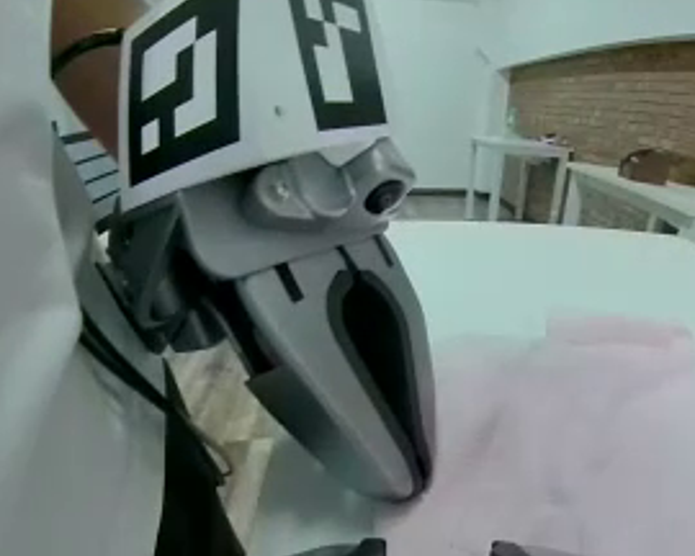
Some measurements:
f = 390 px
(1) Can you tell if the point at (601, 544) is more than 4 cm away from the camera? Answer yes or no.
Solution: yes
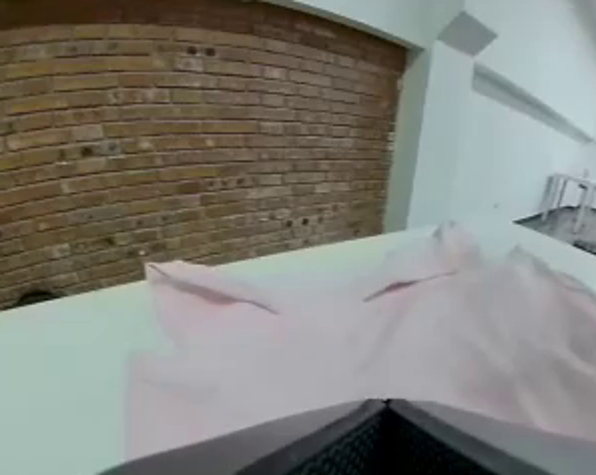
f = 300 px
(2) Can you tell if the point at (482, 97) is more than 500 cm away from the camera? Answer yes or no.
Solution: no
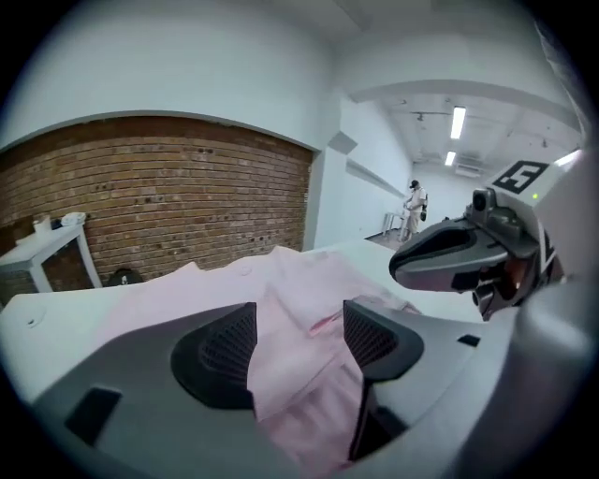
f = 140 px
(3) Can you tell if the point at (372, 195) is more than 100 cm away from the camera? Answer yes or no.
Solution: yes
